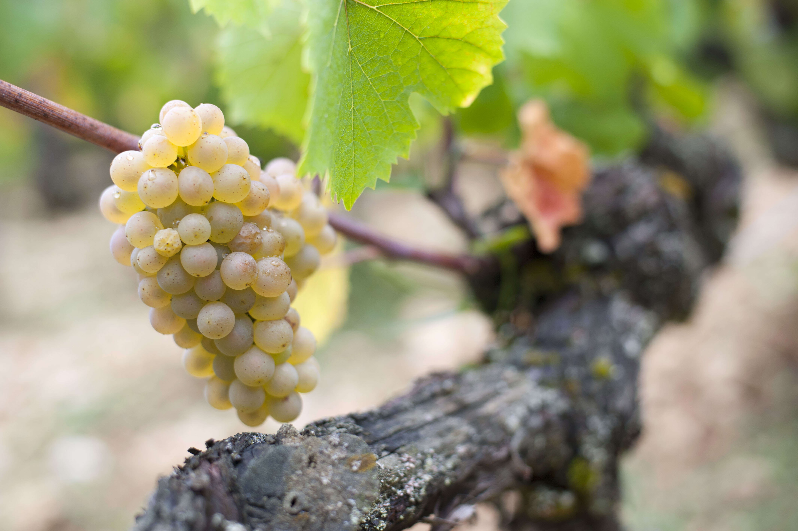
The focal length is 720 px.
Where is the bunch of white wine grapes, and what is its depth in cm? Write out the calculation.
Position in the image: (222, 258)
Endpoints: (164, 105), (284, 421)
Size in the image = √((284 - 164)² + (421 - 105)²) = 338 px
Real size ≈ 12.0 cm
Depth = focal length × real size / size in the image = 720 × 12.0 / 338 = 25.6 cm
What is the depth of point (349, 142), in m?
0.268
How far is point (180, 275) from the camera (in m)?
0.247
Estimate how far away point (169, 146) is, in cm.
24.6
